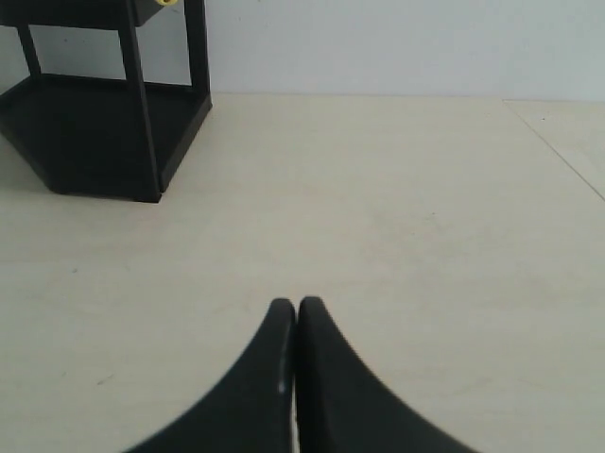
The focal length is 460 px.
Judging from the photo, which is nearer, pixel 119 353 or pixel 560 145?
pixel 119 353

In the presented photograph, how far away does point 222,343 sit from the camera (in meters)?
0.32

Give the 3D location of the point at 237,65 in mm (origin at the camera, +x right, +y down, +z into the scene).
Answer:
(-90, -201, 662)

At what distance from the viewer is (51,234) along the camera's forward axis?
40.8cm

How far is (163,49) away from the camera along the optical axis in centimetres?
64.2

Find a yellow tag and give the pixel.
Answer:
[165,3]

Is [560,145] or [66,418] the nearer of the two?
[66,418]

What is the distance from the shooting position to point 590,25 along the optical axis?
0.66 meters

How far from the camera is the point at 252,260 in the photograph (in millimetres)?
394

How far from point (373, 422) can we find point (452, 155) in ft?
1.77

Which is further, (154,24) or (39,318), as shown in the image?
(154,24)

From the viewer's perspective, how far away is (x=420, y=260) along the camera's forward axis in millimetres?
406

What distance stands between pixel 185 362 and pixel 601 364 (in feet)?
0.94

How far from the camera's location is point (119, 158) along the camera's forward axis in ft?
1.63

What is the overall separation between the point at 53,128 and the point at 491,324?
50.1 cm

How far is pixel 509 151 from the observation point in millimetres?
582

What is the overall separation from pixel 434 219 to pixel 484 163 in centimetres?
14.5

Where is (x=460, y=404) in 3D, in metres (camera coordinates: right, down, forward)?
(0.101, 0.125, 0.297)
